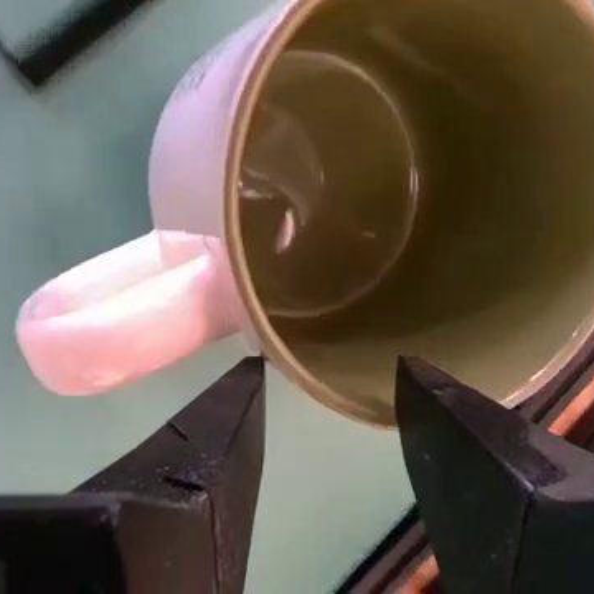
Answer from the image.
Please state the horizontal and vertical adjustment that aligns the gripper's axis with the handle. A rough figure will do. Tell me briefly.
The offset is 4 centimetres left and 2 centimetres up.
